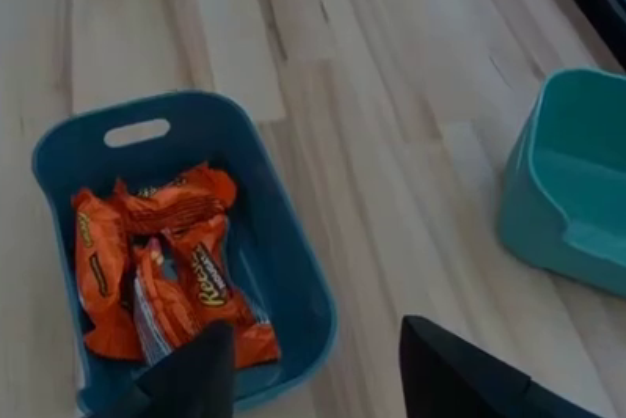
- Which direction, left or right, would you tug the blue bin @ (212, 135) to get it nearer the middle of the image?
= right
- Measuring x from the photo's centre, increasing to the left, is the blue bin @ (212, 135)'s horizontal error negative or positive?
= positive
